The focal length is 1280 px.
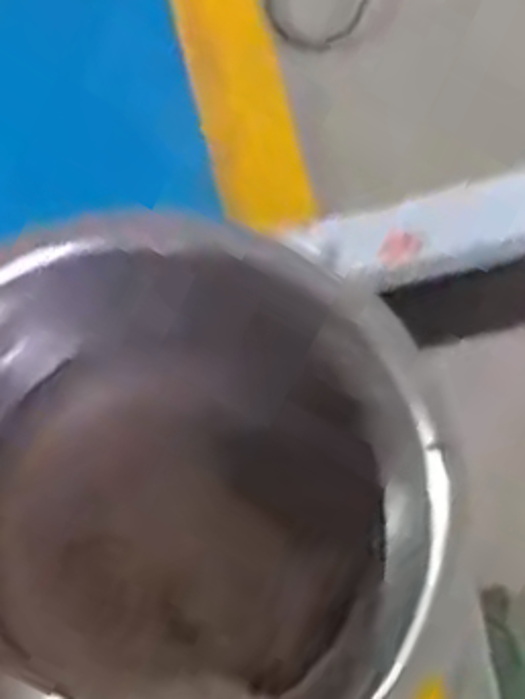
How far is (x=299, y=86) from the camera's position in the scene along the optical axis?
5.052ft

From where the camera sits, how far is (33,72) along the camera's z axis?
2148 mm

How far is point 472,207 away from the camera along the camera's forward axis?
551 mm

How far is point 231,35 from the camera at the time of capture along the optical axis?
1.653 meters

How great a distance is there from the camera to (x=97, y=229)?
44.3 centimetres

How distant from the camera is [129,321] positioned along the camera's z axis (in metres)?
0.460

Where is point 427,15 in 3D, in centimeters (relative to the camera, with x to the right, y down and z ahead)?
(20.5, -40.8, 161.5)

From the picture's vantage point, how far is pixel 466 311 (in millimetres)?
583

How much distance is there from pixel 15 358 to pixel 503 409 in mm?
1115

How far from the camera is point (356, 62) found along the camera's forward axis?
157.5 cm

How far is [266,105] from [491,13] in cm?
38.7

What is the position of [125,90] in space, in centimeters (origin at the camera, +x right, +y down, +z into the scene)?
(-22.5, -42.6, 221.0)

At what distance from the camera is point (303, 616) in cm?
44.9

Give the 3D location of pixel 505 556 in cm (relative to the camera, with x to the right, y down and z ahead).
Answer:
(24.6, 21.0, 127.0)

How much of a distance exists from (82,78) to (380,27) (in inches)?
29.38
